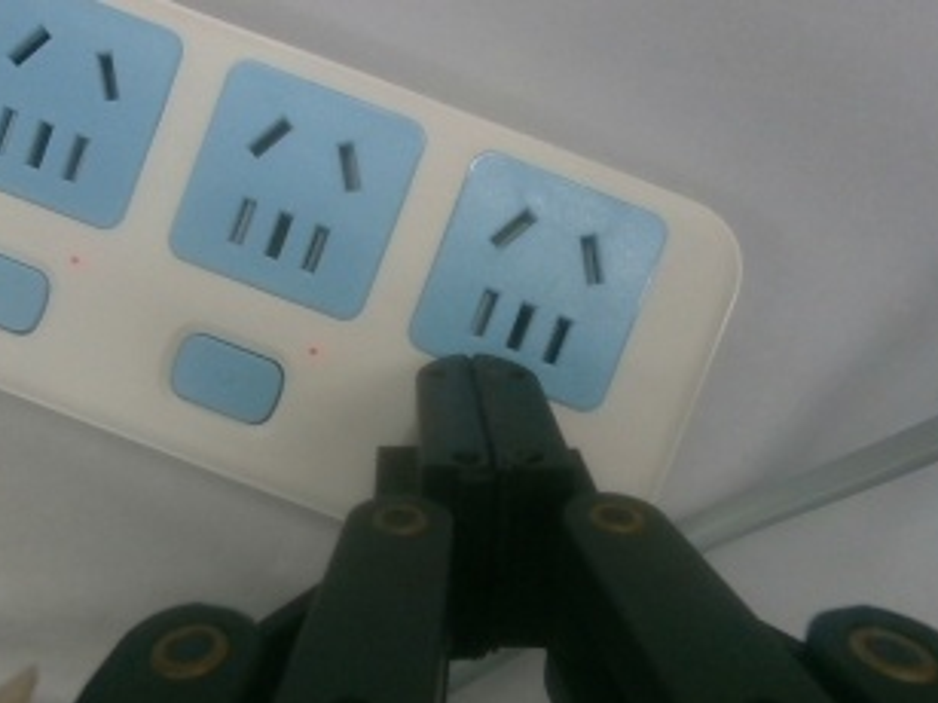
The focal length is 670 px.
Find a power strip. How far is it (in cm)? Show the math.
Position in the image: (145, 218)
Edge pixels: (144, 441), (291, 50)
Apparent size = √((291 - 144)² + (441 - 50)²) = 418 px
Real size ≈ 6.8 cm
Depth = focal length × real size / apparent size = 670 × 6.8 / 418 = 10.9 cm
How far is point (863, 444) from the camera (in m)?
0.137
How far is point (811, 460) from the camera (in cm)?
13.8
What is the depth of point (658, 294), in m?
0.107
